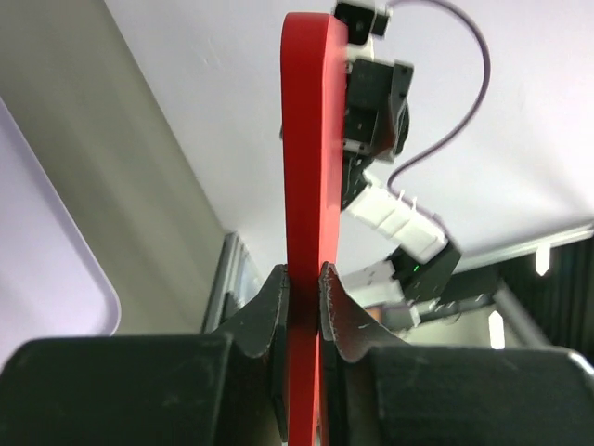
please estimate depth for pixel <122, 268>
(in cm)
Looks like 46.3 cm.
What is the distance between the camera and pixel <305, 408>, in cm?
It's 15.0 cm away.
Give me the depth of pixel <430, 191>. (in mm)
Maybe 899 mm.
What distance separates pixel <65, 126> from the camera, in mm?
Roughly 436 mm.
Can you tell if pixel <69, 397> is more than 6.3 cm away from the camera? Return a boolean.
False
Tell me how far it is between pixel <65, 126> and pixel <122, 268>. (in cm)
Looks like 18.6 cm.
